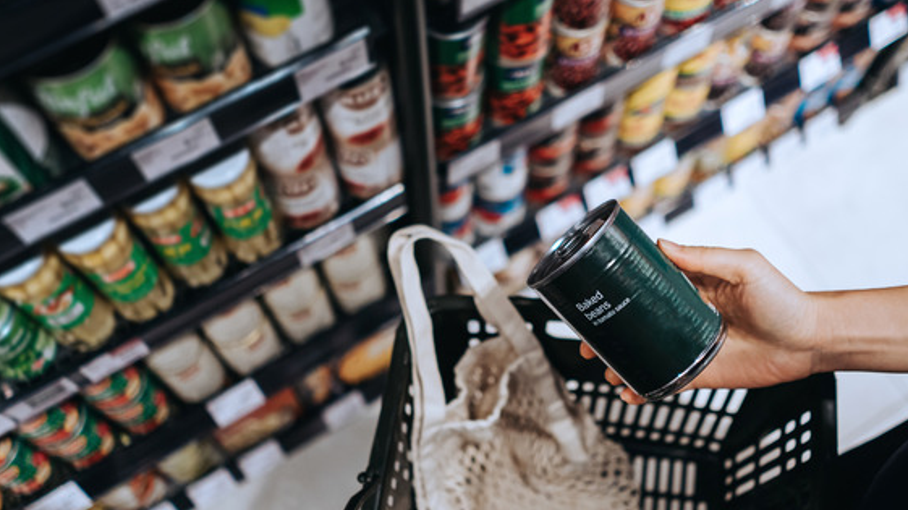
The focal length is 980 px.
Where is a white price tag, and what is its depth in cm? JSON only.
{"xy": [52, 212], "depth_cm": 62.7}
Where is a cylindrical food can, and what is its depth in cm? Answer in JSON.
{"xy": [628, 303], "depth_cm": 55.8}
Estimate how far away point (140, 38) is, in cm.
58.9
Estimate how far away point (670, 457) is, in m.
0.831
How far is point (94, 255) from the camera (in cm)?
68.9
